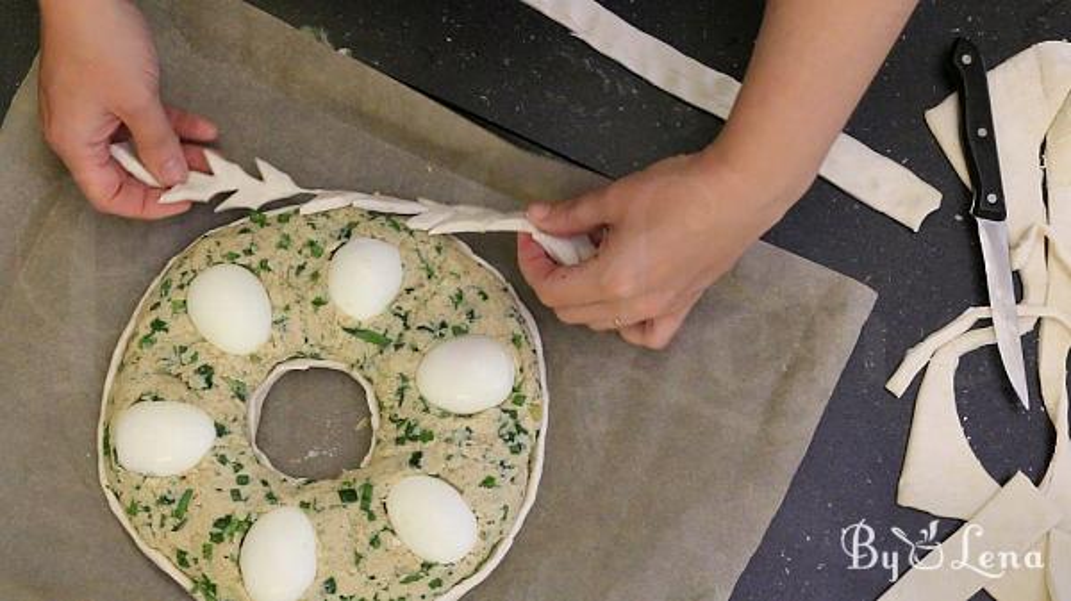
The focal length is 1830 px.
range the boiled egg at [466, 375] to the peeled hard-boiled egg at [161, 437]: 16.0 cm
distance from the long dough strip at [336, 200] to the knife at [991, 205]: 36.3 cm
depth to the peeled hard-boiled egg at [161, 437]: 94.4 cm
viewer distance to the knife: 102.1 cm
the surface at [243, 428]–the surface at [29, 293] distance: 14.4 cm
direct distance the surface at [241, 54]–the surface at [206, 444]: 22.5 cm
